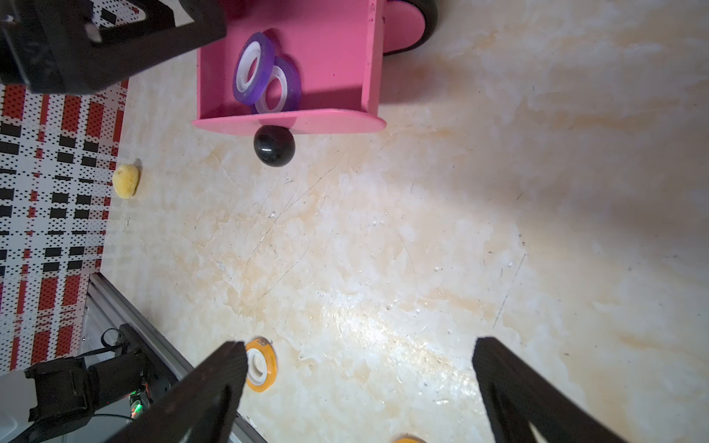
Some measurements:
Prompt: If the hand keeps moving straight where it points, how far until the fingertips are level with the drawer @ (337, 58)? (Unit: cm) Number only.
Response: 15.0

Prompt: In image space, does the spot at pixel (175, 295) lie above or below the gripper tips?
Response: above

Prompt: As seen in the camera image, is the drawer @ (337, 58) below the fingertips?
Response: no

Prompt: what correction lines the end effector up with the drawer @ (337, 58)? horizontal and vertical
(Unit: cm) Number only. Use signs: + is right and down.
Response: -1.5, -10.5

